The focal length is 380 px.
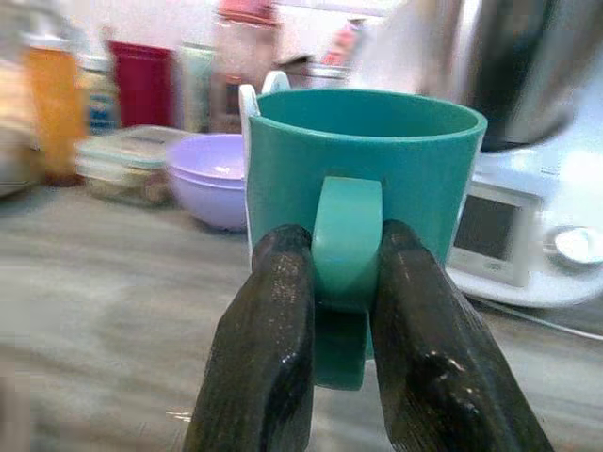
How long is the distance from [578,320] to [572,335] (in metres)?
0.024

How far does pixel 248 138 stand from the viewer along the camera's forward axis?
12.2cm

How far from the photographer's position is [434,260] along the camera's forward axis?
0.075 meters

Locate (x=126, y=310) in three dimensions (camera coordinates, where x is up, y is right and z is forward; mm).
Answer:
(-64, -125, 270)

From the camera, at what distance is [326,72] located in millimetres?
538

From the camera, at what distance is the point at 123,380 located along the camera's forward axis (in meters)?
0.215

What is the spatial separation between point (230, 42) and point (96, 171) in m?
0.216

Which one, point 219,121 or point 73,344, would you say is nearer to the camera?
point 73,344

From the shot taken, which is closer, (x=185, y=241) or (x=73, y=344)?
(x=73, y=344)

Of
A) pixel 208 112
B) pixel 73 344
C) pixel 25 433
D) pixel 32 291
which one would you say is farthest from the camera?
pixel 208 112

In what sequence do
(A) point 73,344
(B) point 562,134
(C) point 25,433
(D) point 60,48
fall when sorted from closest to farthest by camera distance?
(C) point 25,433
(A) point 73,344
(B) point 562,134
(D) point 60,48

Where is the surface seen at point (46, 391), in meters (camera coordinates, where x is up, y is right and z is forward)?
(-0.092, -0.137, 0.203)

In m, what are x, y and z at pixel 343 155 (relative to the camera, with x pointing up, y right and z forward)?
(0.016, 0.010, 0.098)

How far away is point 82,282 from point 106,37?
535mm

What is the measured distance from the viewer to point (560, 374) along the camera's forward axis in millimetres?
261

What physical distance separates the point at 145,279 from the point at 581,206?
356 millimetres

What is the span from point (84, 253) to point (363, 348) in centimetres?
31.9

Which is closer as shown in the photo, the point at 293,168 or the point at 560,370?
the point at 293,168

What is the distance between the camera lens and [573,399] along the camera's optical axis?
0.241 m

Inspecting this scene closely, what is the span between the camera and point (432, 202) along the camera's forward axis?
111mm

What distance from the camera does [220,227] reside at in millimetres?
389

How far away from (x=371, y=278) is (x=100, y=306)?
25.5 cm

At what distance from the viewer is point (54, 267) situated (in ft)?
1.007
